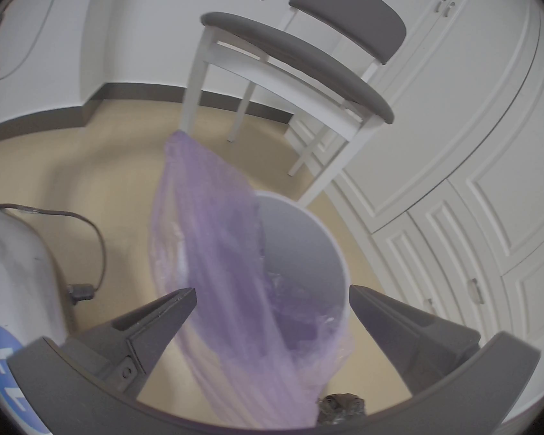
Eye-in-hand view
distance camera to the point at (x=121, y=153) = 41.1 cm
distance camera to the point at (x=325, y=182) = 34.5 cm
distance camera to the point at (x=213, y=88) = 72.8 cm
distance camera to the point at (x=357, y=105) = 32.9 cm
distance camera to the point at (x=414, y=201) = 49.0 cm
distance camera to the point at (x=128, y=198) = 36.1 cm
